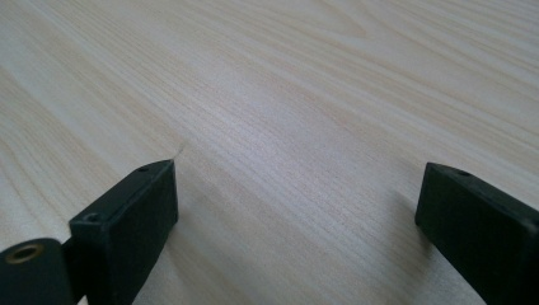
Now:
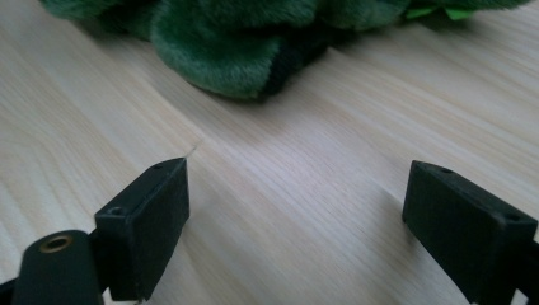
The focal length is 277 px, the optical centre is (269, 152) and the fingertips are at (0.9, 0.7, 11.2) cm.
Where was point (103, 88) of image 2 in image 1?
[64, 79]
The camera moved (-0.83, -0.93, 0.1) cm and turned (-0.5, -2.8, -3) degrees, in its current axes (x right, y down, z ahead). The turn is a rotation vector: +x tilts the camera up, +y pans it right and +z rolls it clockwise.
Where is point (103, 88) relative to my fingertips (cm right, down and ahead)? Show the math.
In image 1: (64, 79)
Lens distortion: small
Without the rotation = (64, 79) rotated by (0.5, 2.8, 3) degrees = (88, 69)
Parallax in y = 69 - 88 = -19 px
Pixels from centre = 69 - 152 = -83 px
Depth = (focal length * move down - pixels from centre * move ahead) / parallax = (277 * (-0.93) - (-83) * 0.1) / (-19) = (-257.61 - (-8.3)) / (-19) = -249.31 / (-19) = 13.1 cm
Right of the camera = (x - centre x) * depth / focal length = (103 - 269) * 13.1 / 277 = -7.9 cm
Down from the camera = (y - centre y) * depth / focal length = (88 - 152) * 13.1 / 277 = -3.0 cm
Offset = (right, down, depth) - fingertips = (-7.9, -3.0, 13.1) - (0.9, 0.7, 11.2) = (-8.8, -3.7, 1.9) cm
Would closing now pinch that exact spot? no
